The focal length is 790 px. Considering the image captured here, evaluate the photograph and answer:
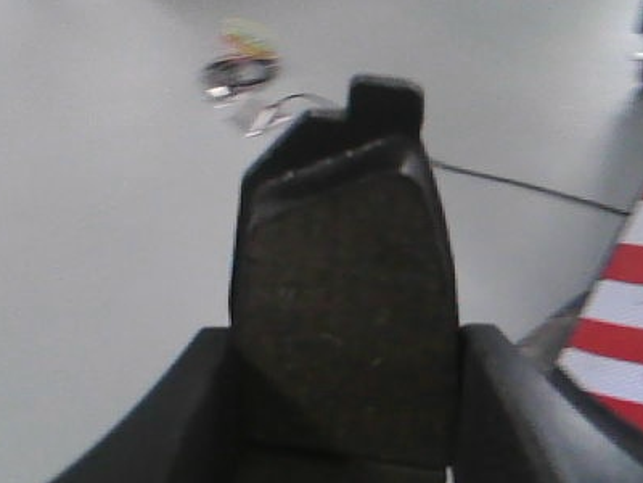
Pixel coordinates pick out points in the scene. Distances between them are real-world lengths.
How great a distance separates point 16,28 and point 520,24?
1.464 m

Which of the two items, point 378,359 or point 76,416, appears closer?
point 378,359

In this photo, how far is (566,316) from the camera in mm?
1326

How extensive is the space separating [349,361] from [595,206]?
5.389 ft

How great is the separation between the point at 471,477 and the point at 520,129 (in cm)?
183.9

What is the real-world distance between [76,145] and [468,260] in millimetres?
955

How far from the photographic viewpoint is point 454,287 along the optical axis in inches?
5.02

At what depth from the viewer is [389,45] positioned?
2.187 m

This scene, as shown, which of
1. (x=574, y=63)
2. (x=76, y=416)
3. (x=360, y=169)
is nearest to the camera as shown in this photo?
(x=360, y=169)

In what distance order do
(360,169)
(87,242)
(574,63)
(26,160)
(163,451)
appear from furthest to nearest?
(574,63) > (26,160) > (87,242) > (360,169) > (163,451)

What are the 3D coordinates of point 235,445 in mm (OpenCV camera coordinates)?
(-13, 32, 128)

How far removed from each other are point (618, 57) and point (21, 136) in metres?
1.549

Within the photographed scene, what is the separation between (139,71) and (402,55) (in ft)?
2.344

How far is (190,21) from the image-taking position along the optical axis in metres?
2.312

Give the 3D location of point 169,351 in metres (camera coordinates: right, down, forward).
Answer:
(-0.266, 0.192, 1.421)

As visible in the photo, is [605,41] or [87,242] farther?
[605,41]

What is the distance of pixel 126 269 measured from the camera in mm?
1570

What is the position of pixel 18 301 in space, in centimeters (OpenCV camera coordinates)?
(-56.4, 11.0, 151.8)

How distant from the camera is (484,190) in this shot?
5.653 ft

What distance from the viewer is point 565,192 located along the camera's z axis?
170.2 cm

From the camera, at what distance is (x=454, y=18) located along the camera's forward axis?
7.509 feet

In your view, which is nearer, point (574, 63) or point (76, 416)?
point (76, 416)

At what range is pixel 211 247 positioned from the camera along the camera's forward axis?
1.609m
